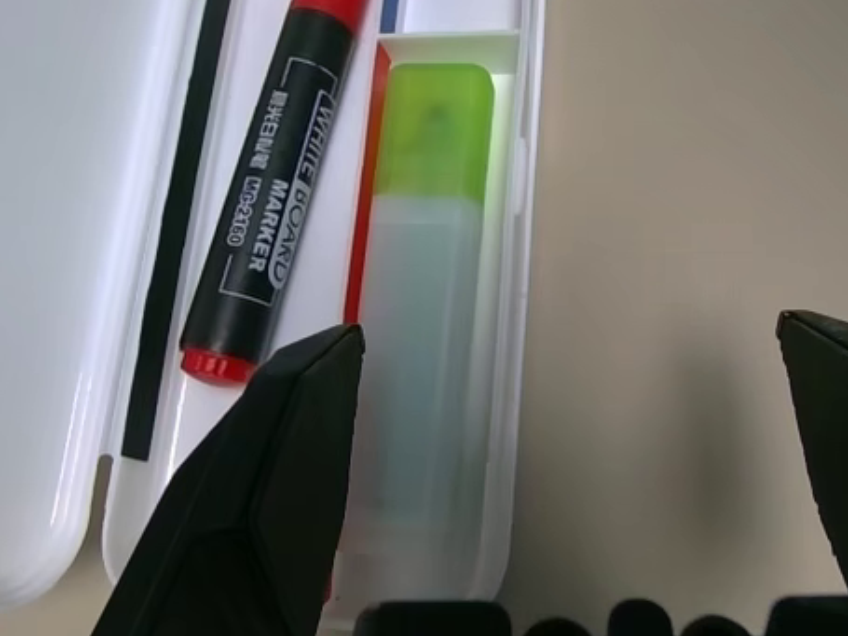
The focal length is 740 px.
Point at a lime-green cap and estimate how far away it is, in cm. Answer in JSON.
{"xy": [437, 118], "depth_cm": 17.3}
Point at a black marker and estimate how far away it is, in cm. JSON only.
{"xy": [250, 254], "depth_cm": 16.7}
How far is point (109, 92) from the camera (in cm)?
17.3
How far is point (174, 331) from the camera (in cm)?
17.1
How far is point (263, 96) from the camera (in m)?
0.178
